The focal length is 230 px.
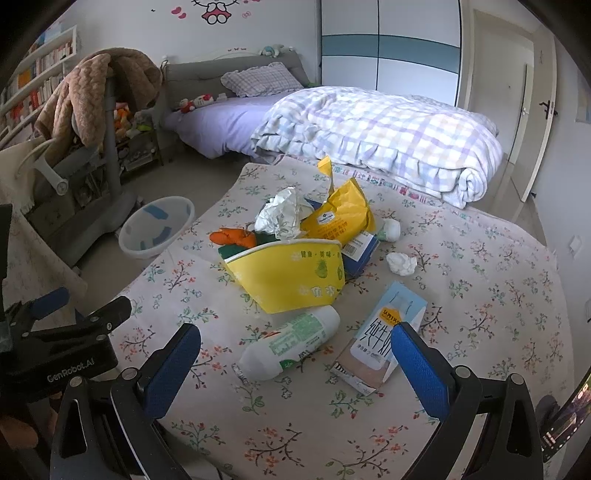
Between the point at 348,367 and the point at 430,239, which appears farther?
the point at 430,239

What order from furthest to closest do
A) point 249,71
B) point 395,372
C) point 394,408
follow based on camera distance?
point 249,71
point 395,372
point 394,408

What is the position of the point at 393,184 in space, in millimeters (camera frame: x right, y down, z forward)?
(210, -164, 450)

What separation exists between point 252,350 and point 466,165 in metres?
0.446

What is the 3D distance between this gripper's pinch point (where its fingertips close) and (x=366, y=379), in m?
0.096

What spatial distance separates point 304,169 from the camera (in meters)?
0.501

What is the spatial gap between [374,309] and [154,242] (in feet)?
1.780

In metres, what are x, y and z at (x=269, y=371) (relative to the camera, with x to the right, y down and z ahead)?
(-0.025, 0.098, 0.183)

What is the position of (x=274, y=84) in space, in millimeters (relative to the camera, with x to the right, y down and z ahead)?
(-189, -1457, 1477)

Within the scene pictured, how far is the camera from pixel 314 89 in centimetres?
59.7

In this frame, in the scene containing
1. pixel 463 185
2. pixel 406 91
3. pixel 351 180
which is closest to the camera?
pixel 351 180

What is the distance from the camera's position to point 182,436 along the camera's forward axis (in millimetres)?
149

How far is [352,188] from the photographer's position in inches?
10.67

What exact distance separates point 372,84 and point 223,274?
264.9 centimetres

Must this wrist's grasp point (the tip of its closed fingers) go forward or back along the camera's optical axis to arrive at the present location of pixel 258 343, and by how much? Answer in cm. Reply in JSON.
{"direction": "forward", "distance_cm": 6.8}

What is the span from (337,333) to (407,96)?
1.439 metres

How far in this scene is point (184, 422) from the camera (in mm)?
161

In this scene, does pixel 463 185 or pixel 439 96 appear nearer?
pixel 463 185

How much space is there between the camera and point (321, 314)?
8.70 inches

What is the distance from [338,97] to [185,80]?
1454mm

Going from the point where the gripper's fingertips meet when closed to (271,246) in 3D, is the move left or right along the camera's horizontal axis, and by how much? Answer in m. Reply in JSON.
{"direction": "left", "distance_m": 0.027}

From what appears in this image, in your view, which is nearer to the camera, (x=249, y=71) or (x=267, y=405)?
(x=267, y=405)

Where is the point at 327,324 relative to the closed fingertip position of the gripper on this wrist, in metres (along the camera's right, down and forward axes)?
(0.028, 0.027, 0.087)

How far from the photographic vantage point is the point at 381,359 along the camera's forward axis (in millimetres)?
178

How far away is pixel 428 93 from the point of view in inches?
59.12

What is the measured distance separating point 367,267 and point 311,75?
114.13 inches

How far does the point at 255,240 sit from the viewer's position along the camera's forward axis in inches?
11.14
